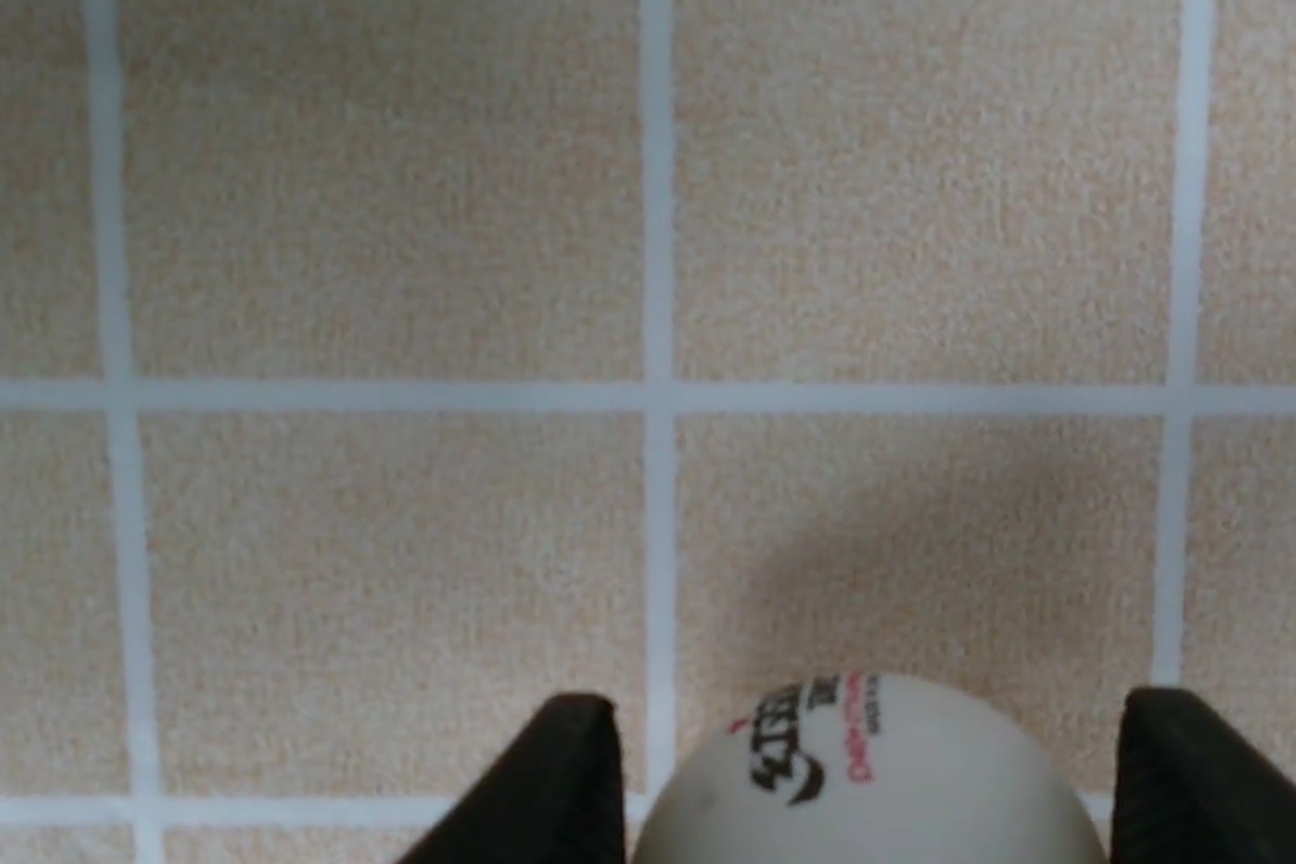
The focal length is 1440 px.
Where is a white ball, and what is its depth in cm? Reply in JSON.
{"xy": [867, 844], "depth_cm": 9.8}
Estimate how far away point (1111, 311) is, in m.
0.13
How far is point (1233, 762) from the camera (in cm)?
10.0
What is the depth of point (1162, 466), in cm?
13.6
